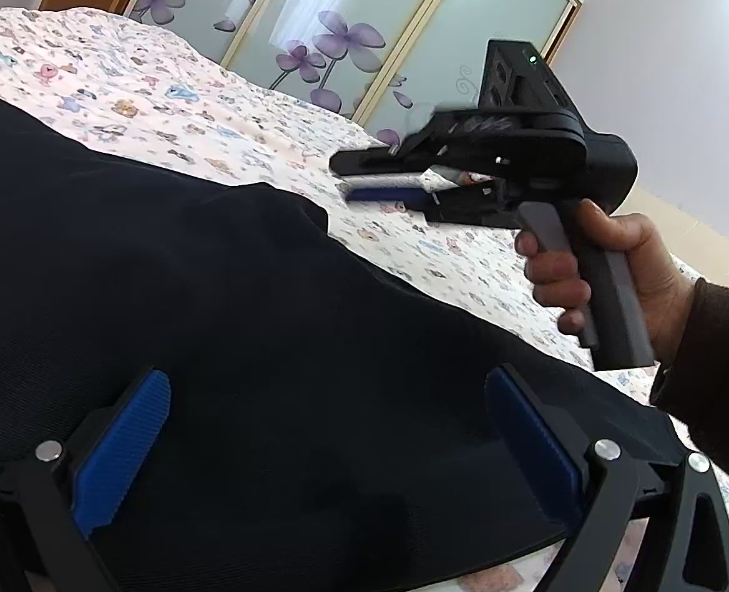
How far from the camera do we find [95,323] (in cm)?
10.6

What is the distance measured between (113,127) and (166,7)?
205.2 centimetres

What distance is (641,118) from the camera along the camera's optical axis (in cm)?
139.2

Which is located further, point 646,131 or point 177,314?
point 646,131

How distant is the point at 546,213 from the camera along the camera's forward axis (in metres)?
0.196

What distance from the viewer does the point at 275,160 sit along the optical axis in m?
0.449

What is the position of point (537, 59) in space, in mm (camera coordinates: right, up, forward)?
(112, 143, 188)

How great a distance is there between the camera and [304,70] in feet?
6.102

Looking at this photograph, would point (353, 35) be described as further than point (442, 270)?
Yes

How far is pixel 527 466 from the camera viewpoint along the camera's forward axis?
0.297ft

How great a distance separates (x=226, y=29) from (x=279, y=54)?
0.346 meters

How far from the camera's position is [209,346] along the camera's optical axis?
0.453ft

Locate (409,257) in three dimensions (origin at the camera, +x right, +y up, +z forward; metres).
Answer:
(0.049, 0.042, 0.421)

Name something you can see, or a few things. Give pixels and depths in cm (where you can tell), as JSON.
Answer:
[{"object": "black pants", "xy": [92, 305], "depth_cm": 10.9}, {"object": "bed", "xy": [181, 106]}]

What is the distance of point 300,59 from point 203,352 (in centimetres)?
216.5

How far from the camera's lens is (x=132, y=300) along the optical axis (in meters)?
0.123

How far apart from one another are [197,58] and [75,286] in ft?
3.233

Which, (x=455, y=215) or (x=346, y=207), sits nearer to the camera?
(x=455, y=215)
